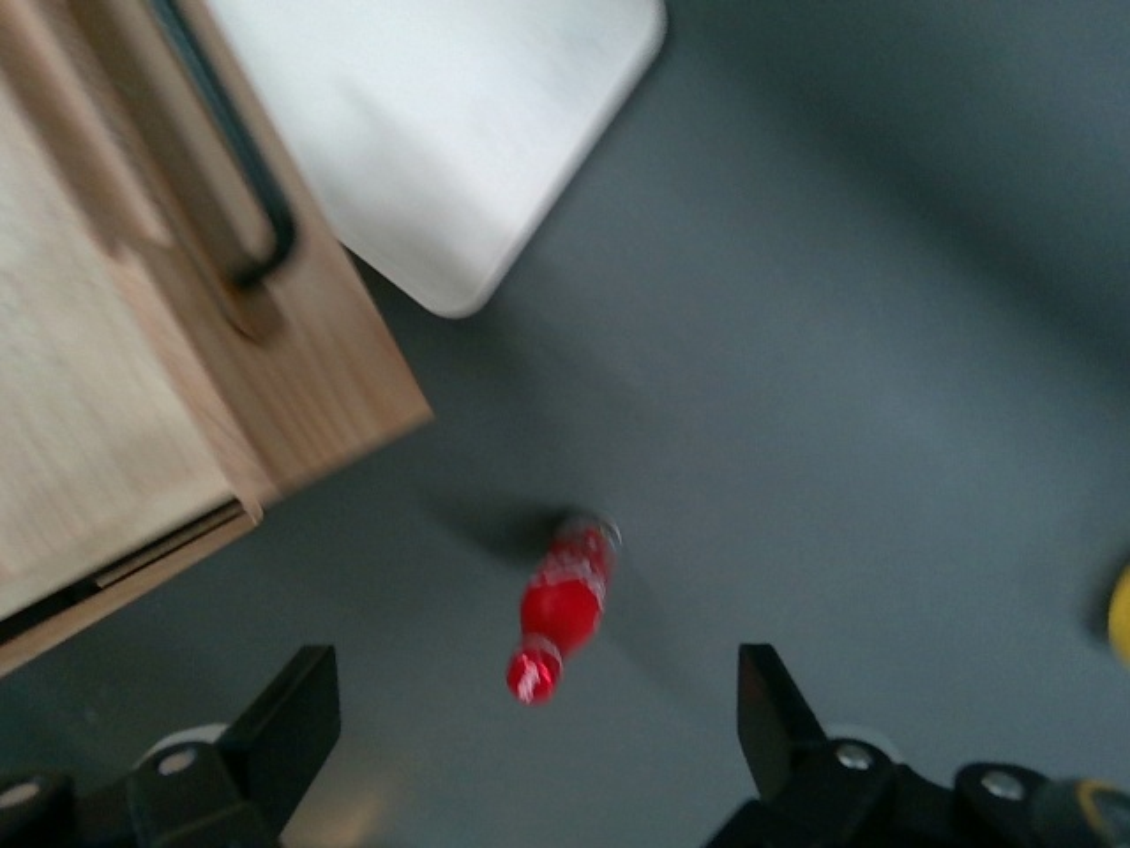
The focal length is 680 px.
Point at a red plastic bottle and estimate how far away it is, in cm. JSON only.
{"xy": [562, 601], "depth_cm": 41.8}
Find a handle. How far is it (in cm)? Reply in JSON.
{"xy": [182, 39], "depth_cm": 23.4}
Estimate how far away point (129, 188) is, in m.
0.232
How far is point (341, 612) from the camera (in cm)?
61.1
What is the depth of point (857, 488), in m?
0.494
